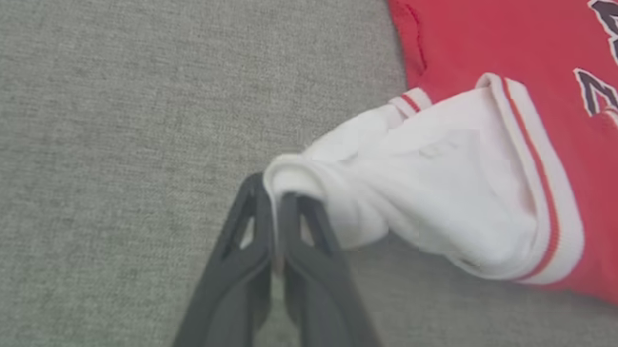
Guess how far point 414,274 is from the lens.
Point 414,274 is at a depth of 16.2 centimeters.
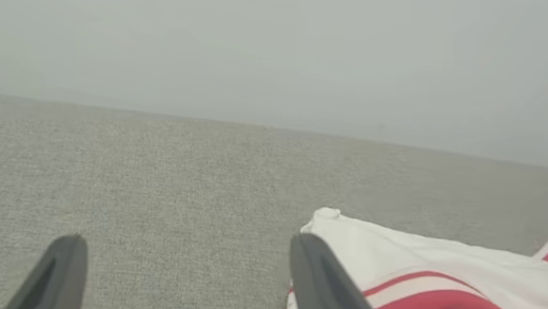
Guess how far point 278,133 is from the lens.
Point 278,133 is at a depth of 42.6 centimeters.
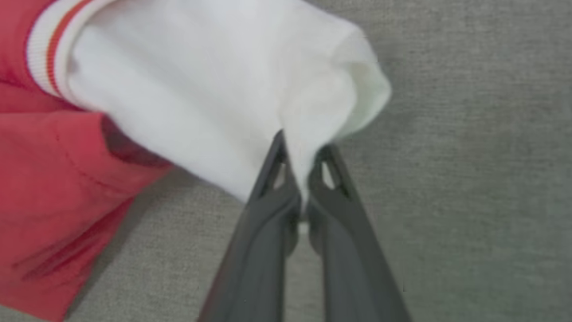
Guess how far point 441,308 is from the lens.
Point 441,308 is at a depth of 13.4 centimeters.
